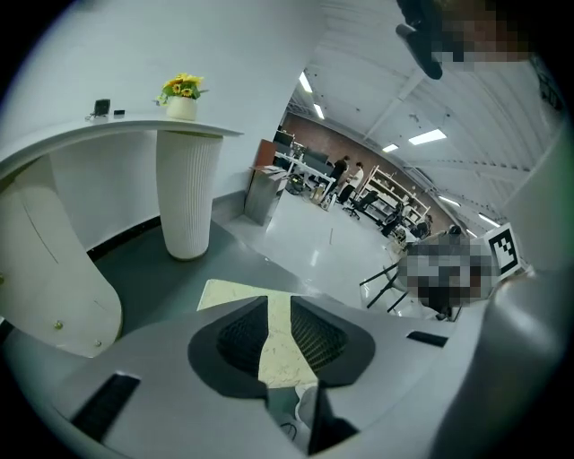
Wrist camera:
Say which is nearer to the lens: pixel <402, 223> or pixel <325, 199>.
Pixel <325, 199>
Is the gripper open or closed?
The gripper is open, with a gap between its two dark fingers.
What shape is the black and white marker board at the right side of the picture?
The marker board is square.
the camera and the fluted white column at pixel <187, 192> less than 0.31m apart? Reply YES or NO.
NO
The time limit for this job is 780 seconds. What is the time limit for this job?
780 seconds
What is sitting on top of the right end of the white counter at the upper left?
A pot of yellow flowers
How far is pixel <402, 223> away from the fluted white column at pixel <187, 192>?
Roughly 6.32m
